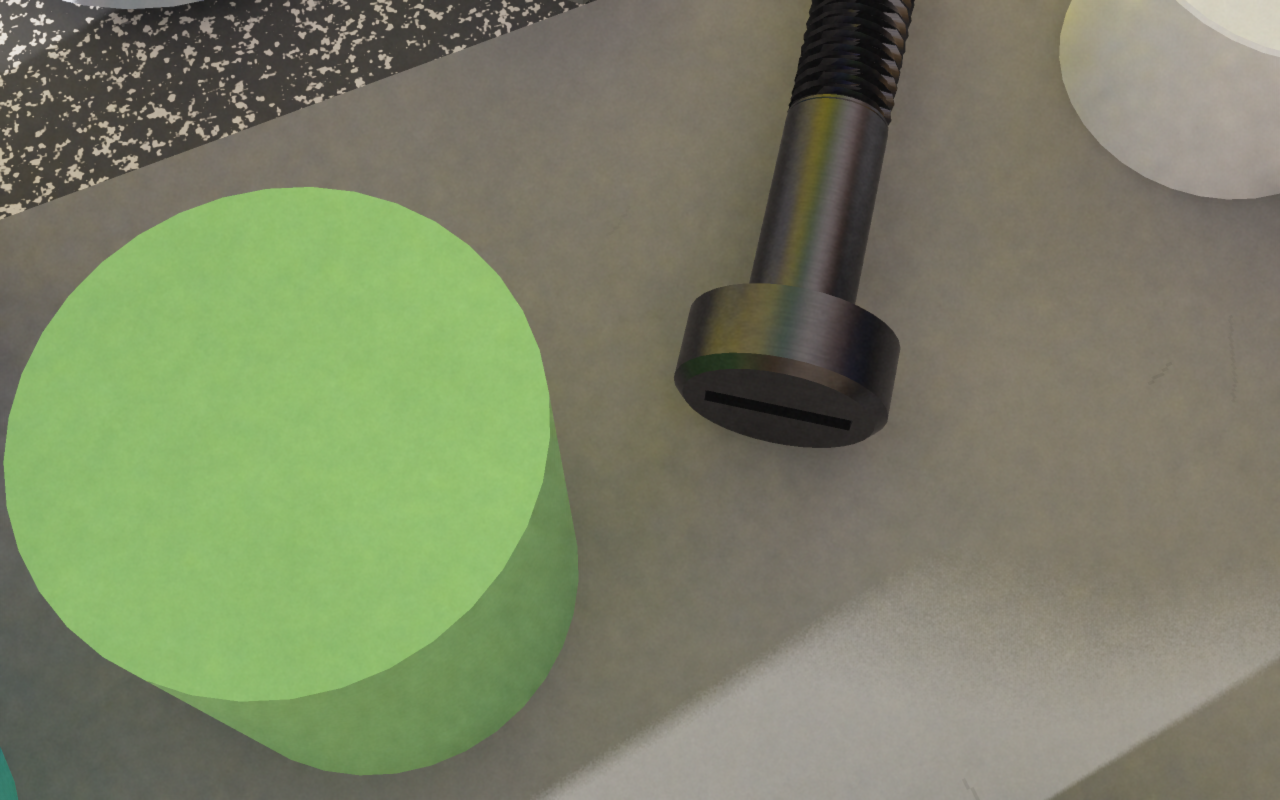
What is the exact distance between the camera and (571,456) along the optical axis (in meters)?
0.218

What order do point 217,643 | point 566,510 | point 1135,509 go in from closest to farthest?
1. point 217,643
2. point 566,510
3. point 1135,509

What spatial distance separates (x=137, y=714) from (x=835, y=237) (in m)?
0.119

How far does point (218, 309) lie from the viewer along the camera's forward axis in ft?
0.521

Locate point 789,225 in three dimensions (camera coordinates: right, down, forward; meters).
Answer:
(0.021, -0.025, 0.207)

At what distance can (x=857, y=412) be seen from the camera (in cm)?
19.8

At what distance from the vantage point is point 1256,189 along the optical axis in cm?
22.9

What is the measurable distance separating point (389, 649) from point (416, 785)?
0.063 meters

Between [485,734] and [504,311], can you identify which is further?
[485,734]

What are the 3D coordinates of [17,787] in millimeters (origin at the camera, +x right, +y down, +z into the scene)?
(-86, 53, 202)

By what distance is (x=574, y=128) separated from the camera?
0.238 m

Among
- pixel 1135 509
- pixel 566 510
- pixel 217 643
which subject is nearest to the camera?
pixel 217 643

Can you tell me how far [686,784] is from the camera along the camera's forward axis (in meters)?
0.201

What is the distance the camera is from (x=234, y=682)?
0.144 meters

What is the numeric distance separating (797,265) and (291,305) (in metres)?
0.075

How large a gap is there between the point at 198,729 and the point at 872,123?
12.9 cm

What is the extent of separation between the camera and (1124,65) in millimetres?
219

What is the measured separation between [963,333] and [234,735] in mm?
122

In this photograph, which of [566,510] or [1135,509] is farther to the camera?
[1135,509]

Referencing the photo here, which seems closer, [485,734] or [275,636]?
[275,636]

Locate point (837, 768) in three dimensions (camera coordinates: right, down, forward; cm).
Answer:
(2.7, 5.1, 20.2)

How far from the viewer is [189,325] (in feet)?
0.519

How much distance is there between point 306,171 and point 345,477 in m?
0.098
